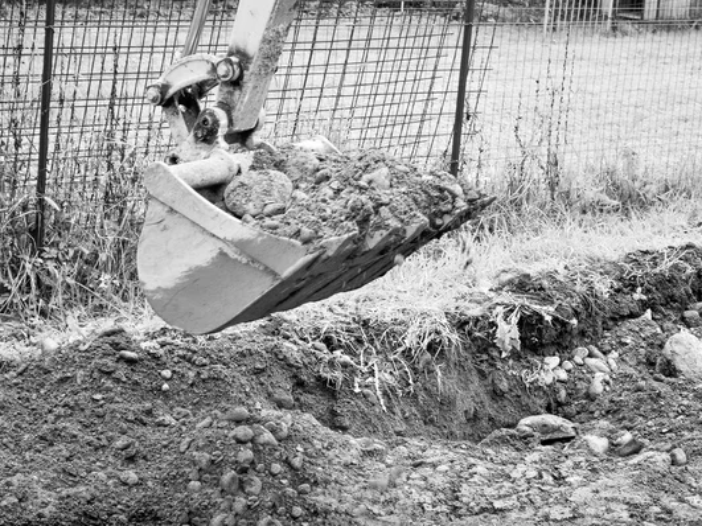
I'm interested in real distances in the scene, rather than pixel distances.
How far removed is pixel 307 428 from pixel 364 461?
0.22m

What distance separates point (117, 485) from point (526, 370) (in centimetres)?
199

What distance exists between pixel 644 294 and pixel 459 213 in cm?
237

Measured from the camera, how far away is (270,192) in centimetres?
327

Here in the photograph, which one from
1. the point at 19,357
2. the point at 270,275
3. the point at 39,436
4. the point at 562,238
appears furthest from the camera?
the point at 562,238

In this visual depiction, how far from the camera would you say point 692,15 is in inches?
534

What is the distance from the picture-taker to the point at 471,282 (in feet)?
17.8

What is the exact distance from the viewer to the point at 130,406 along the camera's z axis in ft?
12.7

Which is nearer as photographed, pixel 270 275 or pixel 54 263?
pixel 270 275

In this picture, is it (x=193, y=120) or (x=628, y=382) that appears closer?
(x=193, y=120)

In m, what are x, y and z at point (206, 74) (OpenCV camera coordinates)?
(-0.42, -0.55, 3.34)

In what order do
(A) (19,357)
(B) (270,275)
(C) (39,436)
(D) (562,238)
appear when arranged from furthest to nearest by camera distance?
(D) (562,238) > (A) (19,357) > (C) (39,436) > (B) (270,275)

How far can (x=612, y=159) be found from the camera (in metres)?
7.81

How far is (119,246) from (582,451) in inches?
94.7

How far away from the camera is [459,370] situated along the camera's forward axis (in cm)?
471

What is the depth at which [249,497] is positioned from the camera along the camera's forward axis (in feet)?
11.2

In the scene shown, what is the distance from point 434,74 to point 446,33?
0.83 ft

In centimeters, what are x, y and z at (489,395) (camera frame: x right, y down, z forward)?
(57, 55, 471)

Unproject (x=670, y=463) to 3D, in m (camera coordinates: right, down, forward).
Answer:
(1.12, 0.70, 4.00)

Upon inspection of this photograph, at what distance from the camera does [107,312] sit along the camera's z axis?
505cm

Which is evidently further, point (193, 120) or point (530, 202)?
point (530, 202)

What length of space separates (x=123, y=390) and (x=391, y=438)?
993mm

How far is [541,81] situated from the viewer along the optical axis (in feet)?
39.7
